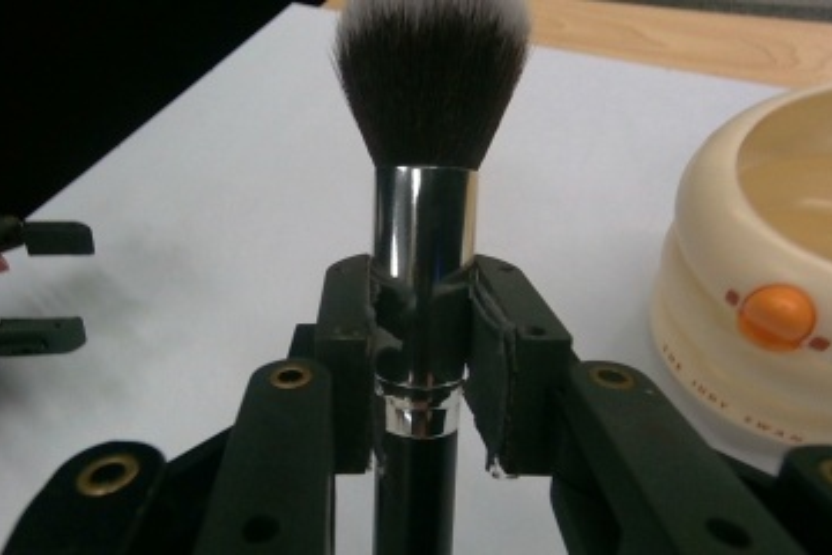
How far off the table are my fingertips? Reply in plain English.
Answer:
The drop is 0.142 meters.
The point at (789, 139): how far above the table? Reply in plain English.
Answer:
Its height is 0.082 meters.
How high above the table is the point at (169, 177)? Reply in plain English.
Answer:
It's 0.000 meters up.
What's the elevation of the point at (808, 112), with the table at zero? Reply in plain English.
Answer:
Its height is 0.092 meters.
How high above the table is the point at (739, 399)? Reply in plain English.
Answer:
It's 0.032 meters up.
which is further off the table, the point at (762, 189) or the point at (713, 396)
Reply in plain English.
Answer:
The point at (762, 189) is higher.
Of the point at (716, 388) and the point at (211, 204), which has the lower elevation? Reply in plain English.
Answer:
It's the point at (211, 204).
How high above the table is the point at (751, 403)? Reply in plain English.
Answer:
It's 0.032 meters up.
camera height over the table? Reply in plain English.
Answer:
The camera is at 0.236 meters.
